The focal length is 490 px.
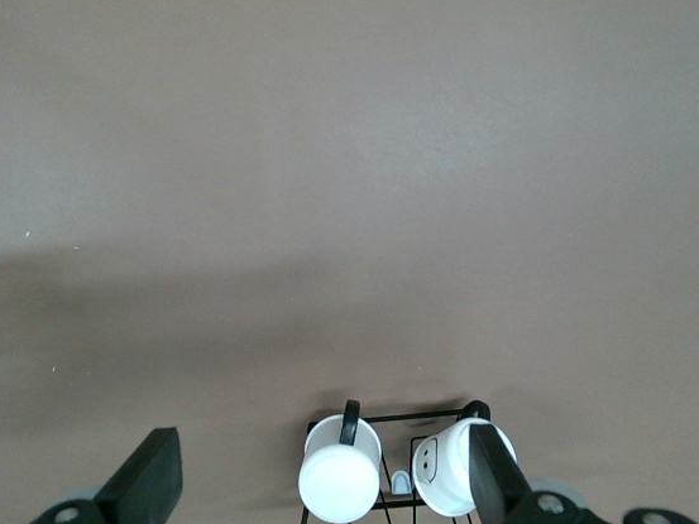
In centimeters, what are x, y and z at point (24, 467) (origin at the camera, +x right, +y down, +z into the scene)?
(-44.7, 28.4, 67.9)

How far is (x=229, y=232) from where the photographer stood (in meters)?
0.628

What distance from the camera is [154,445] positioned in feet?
0.446

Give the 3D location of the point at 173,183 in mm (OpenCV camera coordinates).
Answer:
(-222, -99, 621)

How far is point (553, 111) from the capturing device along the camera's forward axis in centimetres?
59.6

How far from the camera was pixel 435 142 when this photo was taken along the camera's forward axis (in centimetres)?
60.5

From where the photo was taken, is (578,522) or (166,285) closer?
(578,522)

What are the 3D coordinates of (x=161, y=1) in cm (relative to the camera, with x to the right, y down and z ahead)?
(-22.9, -31.7, 59.0)

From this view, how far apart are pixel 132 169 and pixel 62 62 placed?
15.4 centimetres

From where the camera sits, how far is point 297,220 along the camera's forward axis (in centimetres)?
62.3

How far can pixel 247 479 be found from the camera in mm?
675

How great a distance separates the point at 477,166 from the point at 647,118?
0.219 metres

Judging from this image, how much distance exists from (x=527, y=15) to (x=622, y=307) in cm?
38.7

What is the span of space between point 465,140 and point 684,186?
0.284 m

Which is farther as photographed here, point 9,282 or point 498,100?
point 9,282

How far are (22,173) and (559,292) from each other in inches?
27.78

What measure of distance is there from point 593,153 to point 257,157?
1.381 ft

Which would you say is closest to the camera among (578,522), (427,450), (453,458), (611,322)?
(578,522)

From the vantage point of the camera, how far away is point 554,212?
24.14 inches

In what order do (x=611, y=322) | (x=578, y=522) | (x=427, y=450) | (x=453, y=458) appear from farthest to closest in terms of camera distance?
(x=611, y=322)
(x=427, y=450)
(x=453, y=458)
(x=578, y=522)

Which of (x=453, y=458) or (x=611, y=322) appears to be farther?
(x=611, y=322)

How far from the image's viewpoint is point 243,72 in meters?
0.599

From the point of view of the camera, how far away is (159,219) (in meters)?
0.628
